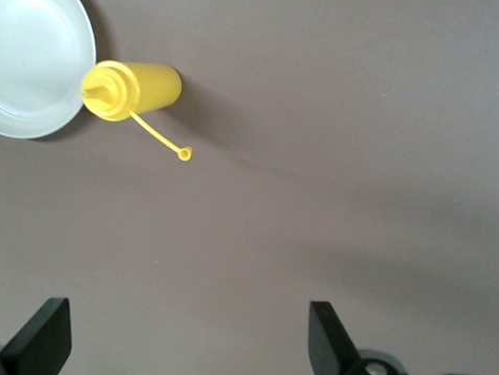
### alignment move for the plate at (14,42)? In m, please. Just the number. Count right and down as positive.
(-0.223, -0.160)

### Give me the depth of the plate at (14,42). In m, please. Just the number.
0.468

